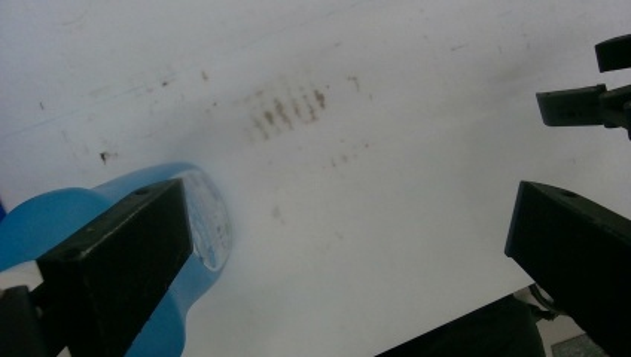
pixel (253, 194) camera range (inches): 11
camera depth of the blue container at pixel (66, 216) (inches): 4
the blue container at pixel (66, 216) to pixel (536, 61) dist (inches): 14
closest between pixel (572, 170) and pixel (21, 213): pixel (21, 213)
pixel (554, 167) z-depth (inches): 12
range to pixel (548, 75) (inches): 12
